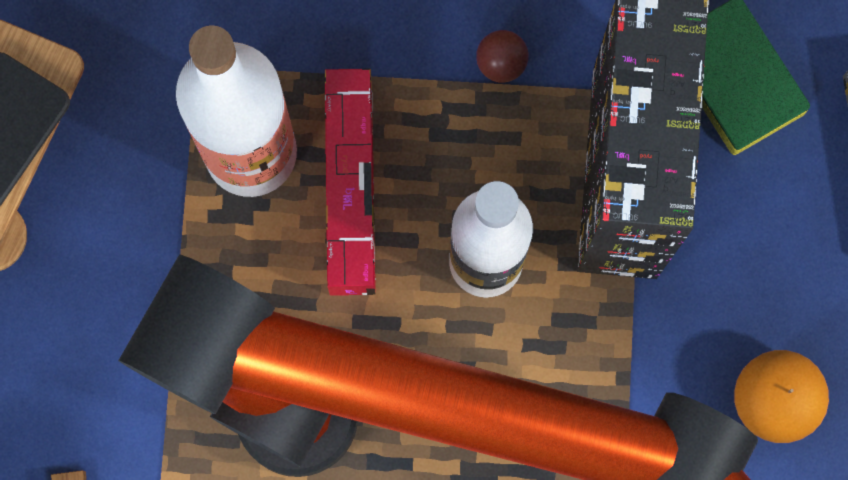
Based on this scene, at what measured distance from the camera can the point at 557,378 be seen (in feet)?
5.069

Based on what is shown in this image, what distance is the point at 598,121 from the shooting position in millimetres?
1471

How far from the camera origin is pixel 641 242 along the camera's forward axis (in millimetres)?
1416

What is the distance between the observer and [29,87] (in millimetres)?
1454

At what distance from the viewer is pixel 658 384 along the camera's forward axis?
5.073 ft

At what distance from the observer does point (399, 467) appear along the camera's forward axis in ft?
5.025

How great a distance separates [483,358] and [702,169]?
0.785 ft

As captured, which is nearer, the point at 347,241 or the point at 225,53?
the point at 225,53

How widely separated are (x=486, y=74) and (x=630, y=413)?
1.158 feet

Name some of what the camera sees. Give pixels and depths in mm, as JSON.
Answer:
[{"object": "box", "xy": [643, 137], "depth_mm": 1360}]

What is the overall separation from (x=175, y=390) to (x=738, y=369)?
523 millimetres

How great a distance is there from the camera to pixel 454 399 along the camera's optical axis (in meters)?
1.287

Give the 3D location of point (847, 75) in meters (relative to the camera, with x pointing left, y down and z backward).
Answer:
(-0.347, -0.135, -1.577)

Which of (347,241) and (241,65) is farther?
(347,241)

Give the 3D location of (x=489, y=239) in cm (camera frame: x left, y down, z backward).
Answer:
(-4.7, 0.0, -138.6)

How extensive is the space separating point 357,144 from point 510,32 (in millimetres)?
157

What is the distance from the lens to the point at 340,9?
1.605 metres

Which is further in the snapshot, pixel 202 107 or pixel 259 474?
pixel 259 474
